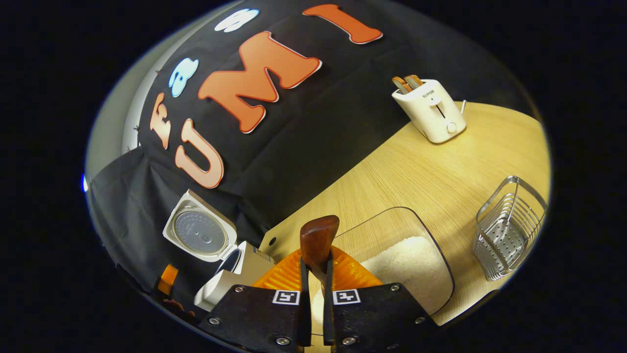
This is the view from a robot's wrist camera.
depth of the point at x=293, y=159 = 53.9 cm
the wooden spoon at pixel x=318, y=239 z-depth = 9.9 cm
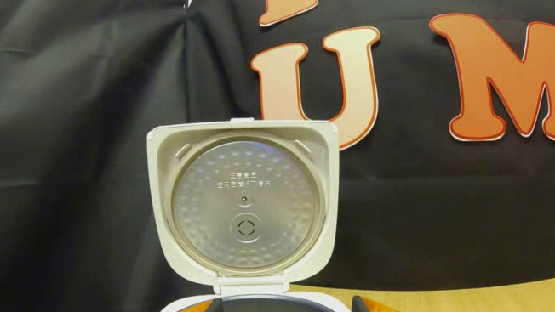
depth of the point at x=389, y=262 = 54.2 cm
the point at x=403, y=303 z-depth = 48.6 cm
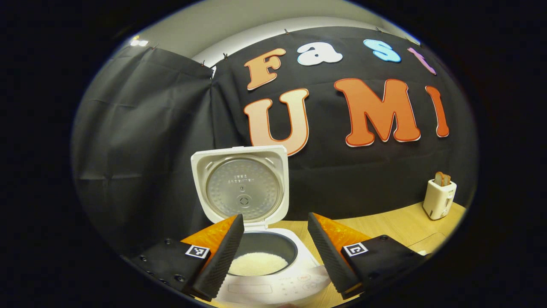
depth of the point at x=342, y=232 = 8.9 cm
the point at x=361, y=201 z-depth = 48.3 cm
